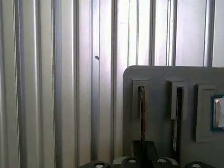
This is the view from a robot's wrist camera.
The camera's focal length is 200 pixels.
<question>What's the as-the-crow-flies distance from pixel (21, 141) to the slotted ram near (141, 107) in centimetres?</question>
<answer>Approx. 13.8 cm.</answer>
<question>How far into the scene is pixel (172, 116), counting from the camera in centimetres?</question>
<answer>Approx. 18.0 cm.</answer>
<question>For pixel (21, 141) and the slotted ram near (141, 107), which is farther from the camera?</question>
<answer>Pixel (21, 141).</answer>
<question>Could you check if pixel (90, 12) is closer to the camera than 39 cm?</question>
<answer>Yes.</answer>
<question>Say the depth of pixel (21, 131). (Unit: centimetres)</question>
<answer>Approx. 22.5 cm.</answer>
